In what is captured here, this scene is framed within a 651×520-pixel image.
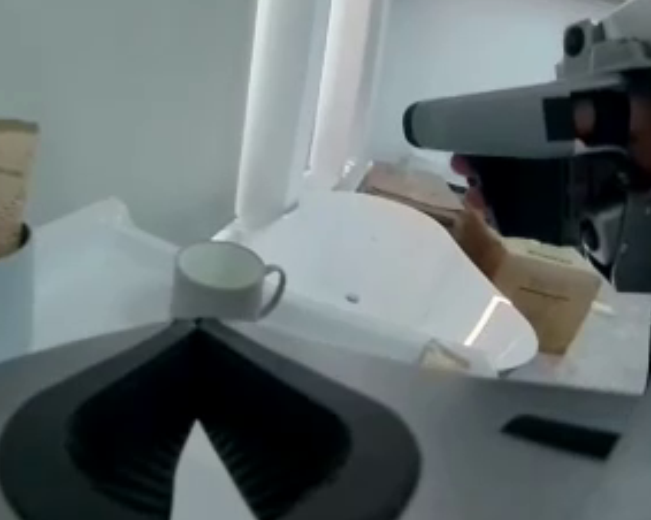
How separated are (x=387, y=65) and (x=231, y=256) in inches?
155.87

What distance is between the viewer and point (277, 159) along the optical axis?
44.97 inches

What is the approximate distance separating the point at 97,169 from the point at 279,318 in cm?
41.5

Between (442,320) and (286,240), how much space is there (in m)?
0.574

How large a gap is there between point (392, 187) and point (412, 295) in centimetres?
61.5

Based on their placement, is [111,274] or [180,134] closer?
[111,274]

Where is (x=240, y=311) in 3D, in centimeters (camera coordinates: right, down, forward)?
(-7.0, 4.6, 30.0)

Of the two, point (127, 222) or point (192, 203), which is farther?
point (192, 203)

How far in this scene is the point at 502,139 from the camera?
0.532ft

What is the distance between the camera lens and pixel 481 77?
11.431 feet

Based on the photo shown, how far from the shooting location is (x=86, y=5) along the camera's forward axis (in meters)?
0.329

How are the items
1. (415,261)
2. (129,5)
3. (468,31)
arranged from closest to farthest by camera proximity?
(129,5)
(415,261)
(468,31)

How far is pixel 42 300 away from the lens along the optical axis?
0.295 meters

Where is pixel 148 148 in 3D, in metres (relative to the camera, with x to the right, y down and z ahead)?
(-0.354, -0.220, 0.620)

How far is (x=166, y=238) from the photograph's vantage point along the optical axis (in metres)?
0.833

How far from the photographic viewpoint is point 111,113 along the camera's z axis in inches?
18.91

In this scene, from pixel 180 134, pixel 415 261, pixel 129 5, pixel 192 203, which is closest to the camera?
pixel 129 5

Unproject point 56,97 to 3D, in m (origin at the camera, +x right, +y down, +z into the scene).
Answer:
(-0.375, -0.220, 0.354)

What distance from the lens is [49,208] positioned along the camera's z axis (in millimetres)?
424

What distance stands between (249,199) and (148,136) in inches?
24.64

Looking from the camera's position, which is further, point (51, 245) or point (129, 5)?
point (129, 5)

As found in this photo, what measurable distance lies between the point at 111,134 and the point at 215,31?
0.424 meters

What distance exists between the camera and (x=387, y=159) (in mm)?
3983
